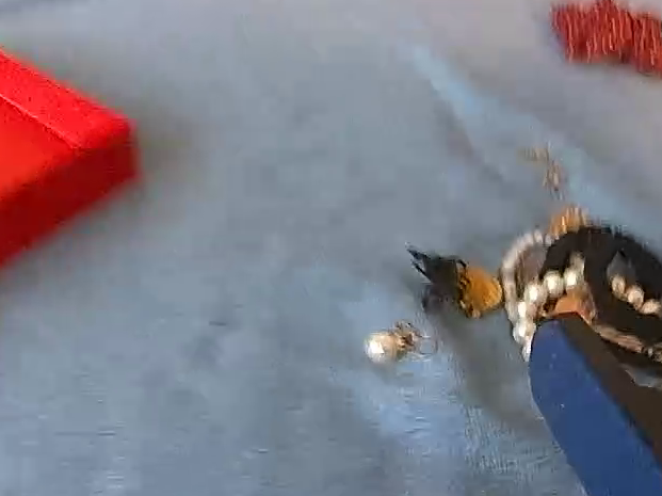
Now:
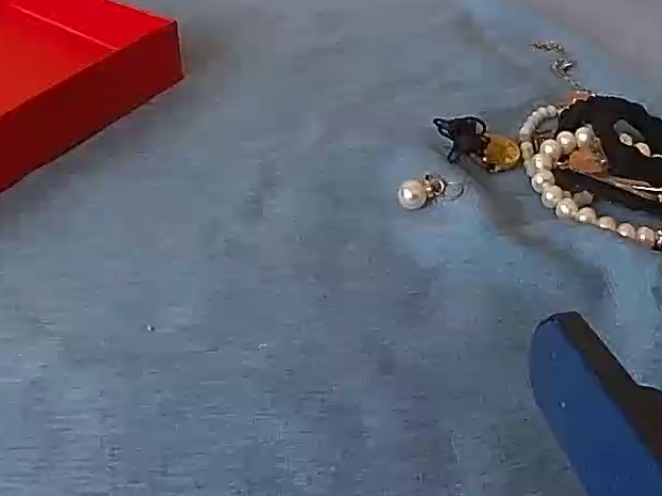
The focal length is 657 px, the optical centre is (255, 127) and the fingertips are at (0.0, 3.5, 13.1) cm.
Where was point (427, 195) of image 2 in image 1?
[398, 349]
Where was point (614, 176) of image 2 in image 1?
[602, 326]
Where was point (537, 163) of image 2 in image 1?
[520, 311]
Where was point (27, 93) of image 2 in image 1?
out of view
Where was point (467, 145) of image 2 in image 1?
[445, 288]
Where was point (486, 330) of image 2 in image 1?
out of view
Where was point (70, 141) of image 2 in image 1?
[17, 246]
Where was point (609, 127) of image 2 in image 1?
[600, 271]
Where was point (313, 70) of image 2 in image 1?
[281, 179]
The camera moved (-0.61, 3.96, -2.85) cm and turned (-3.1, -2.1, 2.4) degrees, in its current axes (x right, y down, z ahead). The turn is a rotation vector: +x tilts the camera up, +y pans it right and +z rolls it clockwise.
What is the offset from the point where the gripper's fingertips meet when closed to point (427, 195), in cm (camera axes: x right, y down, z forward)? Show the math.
Match in image 1: (398, 349)
Lens distortion: too large to triangulate
Depth by eye ≈ 26.1 cm
Right of the camera ≈ 7.0 cm
Down from the camera ≈ 2.8 cm
From the fingertips = (right, down, depth) - fingertips = (7.0, 2.8, 26.1) - (0.0, 3.5, 13.1) = (7.0, -0.7, 13.0) cm
Would the fingertips close on that exact spot? no
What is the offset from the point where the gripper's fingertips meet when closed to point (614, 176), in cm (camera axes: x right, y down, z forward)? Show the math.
Match in image 1: (602, 326)
Lens distortion: too large to triangulate
Depth by eye ≈ 24.1 cm
Right of the camera ≈ 14.8 cm
Down from the camera ≈ 2.0 cm
From the fingertips = (right, down, depth) - fingertips = (14.8, 2.0, 24.1) - (0.0, 3.5, 13.1) = (14.8, -1.5, 11.0) cm
Would the fingertips close on that exact spot? no
